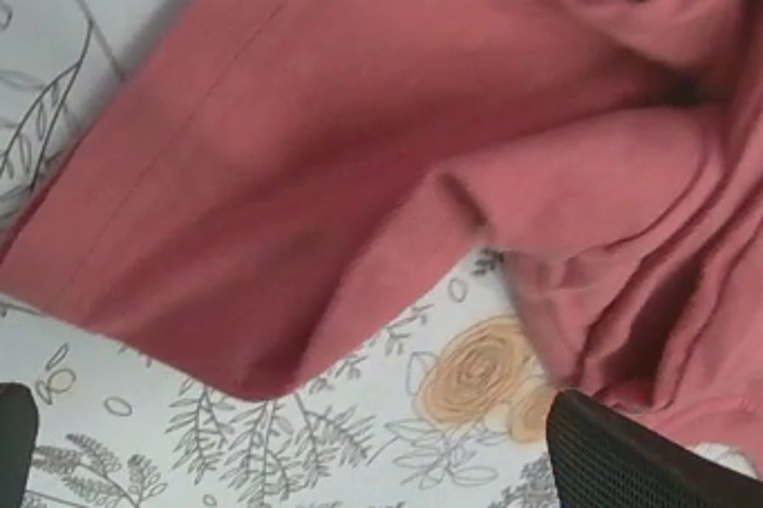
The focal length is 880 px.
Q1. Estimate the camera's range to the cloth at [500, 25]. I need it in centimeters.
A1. 17.9 cm, roughly.

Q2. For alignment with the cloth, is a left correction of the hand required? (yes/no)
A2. no

